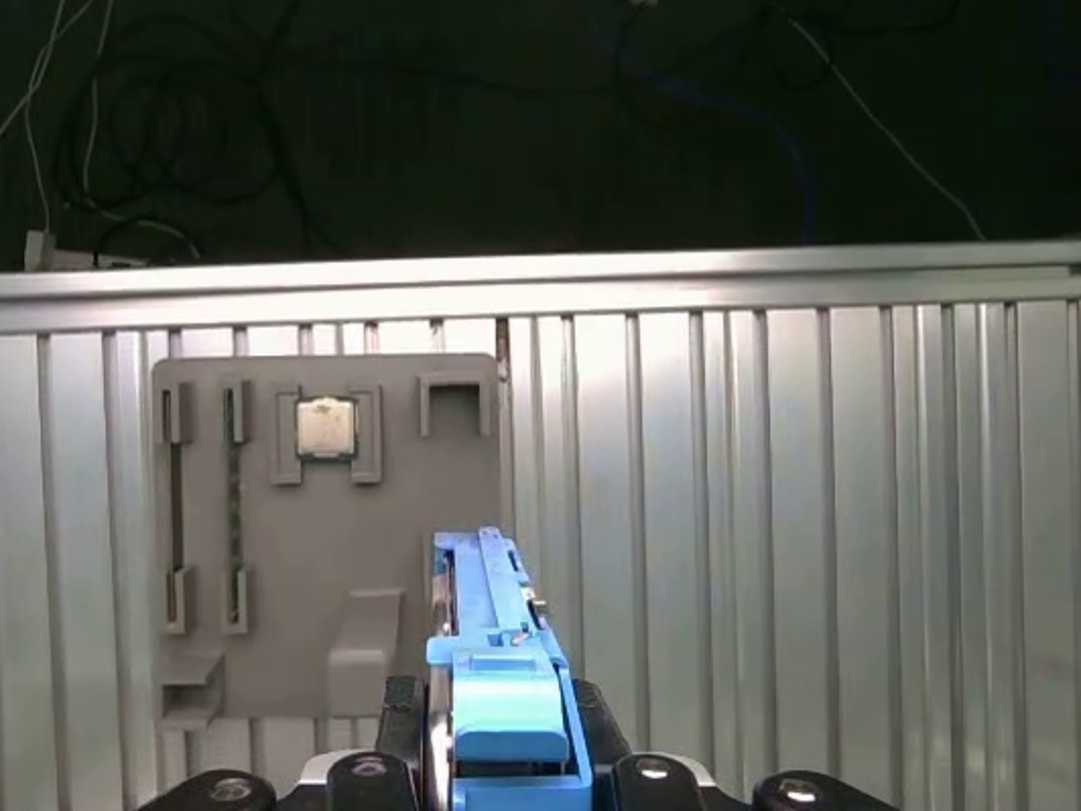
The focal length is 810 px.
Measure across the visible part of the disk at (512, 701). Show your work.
True size ≈ 2.5 cm
Opposite edges: (429, 701), (576, 701)
Size in pixels = 576 - 429 = 147 px
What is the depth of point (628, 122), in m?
1.328
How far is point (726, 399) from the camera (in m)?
0.497
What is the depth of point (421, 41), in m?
1.316
